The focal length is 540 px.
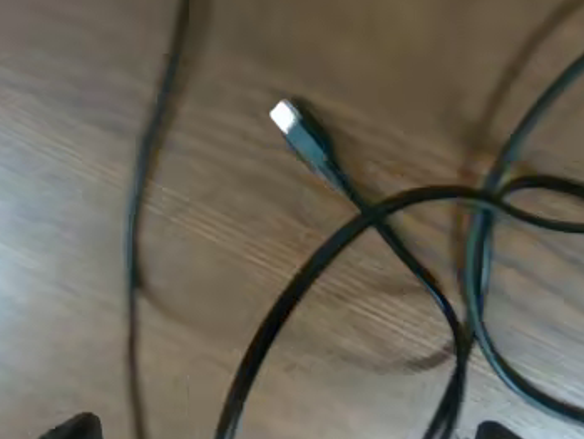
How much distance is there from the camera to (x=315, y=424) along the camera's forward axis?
0.679 ft

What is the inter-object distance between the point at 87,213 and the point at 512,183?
154 millimetres

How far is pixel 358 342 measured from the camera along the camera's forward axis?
0.199 metres

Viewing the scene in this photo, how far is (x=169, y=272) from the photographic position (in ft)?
0.674

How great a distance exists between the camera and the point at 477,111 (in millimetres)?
179

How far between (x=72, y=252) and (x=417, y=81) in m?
0.142

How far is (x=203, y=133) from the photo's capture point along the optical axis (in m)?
0.195

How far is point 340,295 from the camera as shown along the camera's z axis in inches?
7.75

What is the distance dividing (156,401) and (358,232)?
0.352 feet

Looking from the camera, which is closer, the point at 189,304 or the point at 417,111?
the point at 417,111

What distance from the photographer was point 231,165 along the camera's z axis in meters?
0.195

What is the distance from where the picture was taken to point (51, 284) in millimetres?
214

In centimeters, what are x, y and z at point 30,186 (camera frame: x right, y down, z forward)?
(-10.0, -1.2, 20.9)

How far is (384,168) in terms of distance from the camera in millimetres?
187

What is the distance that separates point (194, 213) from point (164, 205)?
12 mm

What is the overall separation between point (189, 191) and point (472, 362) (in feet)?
0.392

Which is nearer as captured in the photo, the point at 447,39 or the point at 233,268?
the point at 447,39

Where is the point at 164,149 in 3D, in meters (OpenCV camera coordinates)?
(-0.046, -0.025, 0.198)

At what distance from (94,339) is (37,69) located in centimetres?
10.5

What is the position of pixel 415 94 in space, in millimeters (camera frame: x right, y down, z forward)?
(41, -41, 181)
